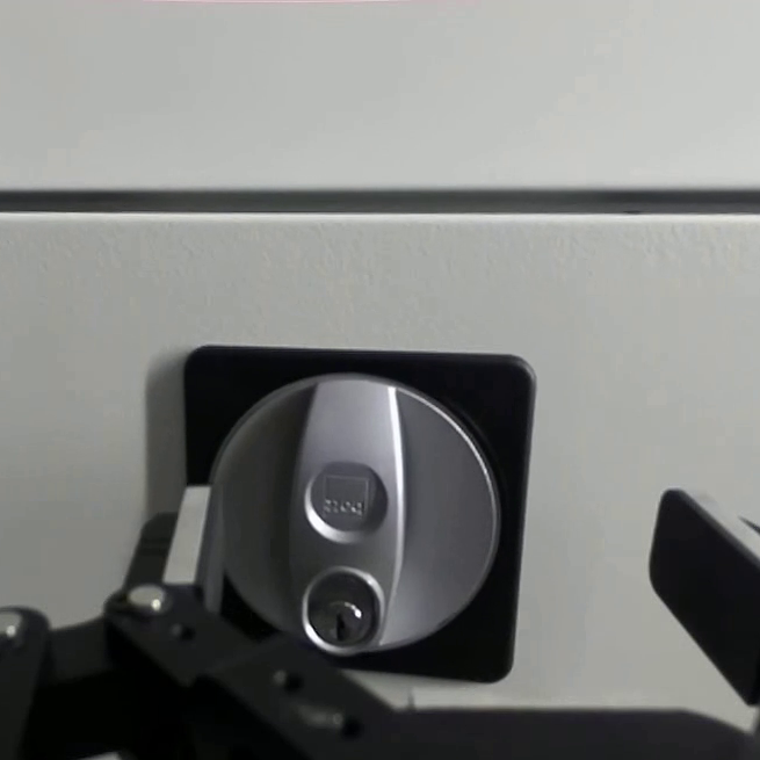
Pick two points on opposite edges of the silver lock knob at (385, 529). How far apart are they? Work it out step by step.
Physical span ≈ 7.9 cm
Edges: (223, 448), (484, 579)
Span in the image = sqrt((484 - 223)^2 + (579 - 448)^2) = 292 px
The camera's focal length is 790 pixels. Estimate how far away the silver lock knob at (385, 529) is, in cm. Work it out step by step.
Depth = focal length * physical span / span in the image = 790 * 7.9 / 292 = 21.4 cm
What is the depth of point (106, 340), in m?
0.226
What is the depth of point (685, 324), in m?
0.200
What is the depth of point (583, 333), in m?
0.205
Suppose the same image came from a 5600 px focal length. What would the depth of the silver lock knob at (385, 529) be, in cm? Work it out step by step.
Depth = focal length * physical span / span in the image = 5600 * 7.9 / 292 = 151.5 cm
